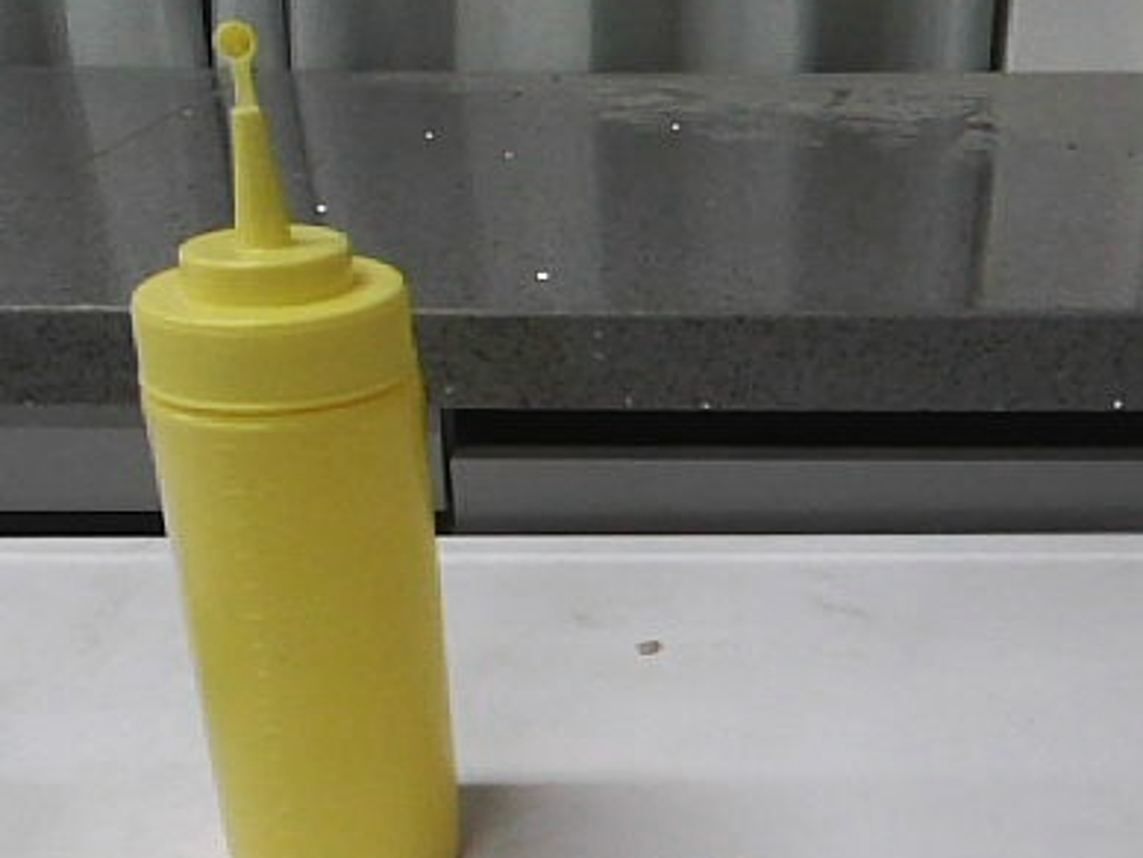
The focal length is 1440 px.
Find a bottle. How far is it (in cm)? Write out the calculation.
Pixel: (280, 371)
Opposite edges: (162, 492), (423, 451)
Size in the image = sqrt((423 - 162)^2 + (492 - 451)^2) = 264 px
Real size: about 5.9 cm
Depth = focal length * real size / size in the image = 1440 * 5.9 / 264 = 32.2 cm
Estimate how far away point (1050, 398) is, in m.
0.56
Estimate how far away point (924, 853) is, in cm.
40.9
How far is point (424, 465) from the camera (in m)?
0.35
